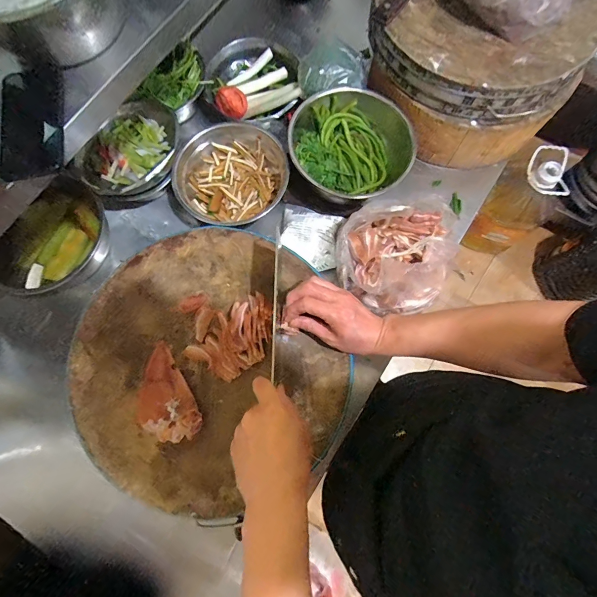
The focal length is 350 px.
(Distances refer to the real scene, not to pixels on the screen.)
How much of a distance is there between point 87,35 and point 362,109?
485 millimetres

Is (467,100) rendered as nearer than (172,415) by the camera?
No

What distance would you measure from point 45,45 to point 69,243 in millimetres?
355

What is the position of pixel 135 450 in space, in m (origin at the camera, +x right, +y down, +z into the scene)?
(-0.228, 0.213, 0.487)

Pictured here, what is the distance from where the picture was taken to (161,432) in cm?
47.0

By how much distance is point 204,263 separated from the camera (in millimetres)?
549

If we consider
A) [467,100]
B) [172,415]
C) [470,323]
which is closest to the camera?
[470,323]

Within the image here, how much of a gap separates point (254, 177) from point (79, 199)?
352 mm

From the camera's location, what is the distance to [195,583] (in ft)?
1.995

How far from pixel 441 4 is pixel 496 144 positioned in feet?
0.873

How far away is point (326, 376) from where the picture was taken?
506 mm

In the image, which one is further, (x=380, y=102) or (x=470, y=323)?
(x=380, y=102)

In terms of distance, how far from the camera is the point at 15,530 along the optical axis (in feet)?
1.994

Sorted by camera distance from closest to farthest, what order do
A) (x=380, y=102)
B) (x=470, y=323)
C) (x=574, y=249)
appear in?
(x=470, y=323), (x=380, y=102), (x=574, y=249)

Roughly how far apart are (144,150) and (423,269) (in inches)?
22.69

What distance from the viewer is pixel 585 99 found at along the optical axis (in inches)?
38.85

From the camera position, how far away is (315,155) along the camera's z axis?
70.5 cm

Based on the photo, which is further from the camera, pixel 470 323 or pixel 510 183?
pixel 510 183

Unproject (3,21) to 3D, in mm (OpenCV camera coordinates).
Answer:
(-346, -326, 409)

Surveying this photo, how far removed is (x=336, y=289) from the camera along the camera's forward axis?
1.567 ft

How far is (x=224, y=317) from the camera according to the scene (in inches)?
20.13

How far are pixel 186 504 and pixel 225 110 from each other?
2.474 ft

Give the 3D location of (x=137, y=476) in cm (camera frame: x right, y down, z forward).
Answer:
(-22.1, 24.4, 47.8)
